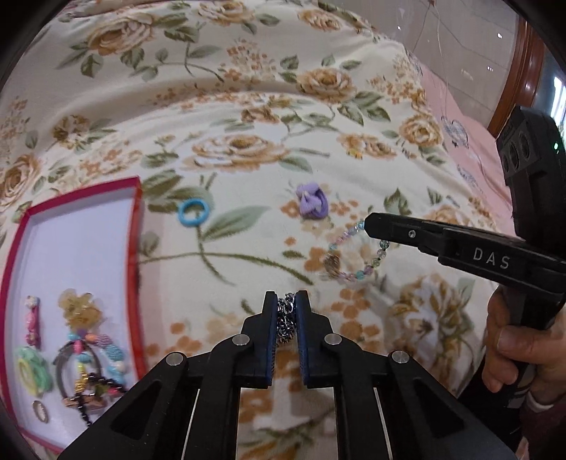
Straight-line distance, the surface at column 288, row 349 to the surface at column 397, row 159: 0.454 metres.
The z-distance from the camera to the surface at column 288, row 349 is 0.158 metres.
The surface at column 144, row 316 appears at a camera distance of 0.155 metres.
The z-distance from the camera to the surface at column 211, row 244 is 0.215 metres.
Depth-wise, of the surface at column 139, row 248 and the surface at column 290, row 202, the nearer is the surface at column 139, row 248.
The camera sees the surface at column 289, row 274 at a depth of 0.206 metres.
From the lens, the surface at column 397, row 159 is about 0.428 metres away.
